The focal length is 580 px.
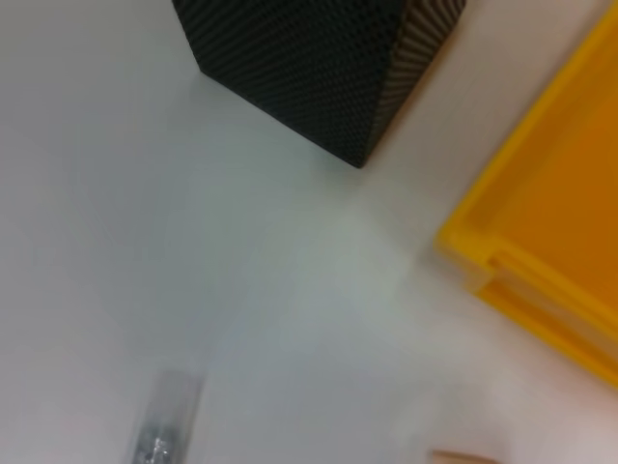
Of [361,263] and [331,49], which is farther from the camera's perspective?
[361,263]

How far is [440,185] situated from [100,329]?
127 mm

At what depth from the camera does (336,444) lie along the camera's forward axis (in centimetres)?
19.0

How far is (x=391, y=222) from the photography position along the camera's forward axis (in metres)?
0.20

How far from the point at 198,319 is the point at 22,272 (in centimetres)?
6.3

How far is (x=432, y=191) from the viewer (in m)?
0.21

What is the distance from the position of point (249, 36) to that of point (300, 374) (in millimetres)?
107

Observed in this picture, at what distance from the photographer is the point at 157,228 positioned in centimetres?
20.5

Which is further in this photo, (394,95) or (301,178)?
(301,178)

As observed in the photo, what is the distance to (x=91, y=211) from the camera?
206 millimetres

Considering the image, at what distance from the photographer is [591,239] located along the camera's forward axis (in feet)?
0.66

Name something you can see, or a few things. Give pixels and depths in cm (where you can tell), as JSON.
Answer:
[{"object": "eraser", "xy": [463, 456]}, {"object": "pen holder", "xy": [319, 68], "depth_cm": 15.5}]

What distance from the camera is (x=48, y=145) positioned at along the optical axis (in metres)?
0.21

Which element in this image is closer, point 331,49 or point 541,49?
point 331,49

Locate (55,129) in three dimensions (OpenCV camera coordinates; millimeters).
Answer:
(-94, -38, 213)

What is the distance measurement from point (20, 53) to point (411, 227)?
0.517 ft

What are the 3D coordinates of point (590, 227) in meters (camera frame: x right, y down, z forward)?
(0.093, -0.002, 0.201)

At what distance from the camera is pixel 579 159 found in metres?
0.20
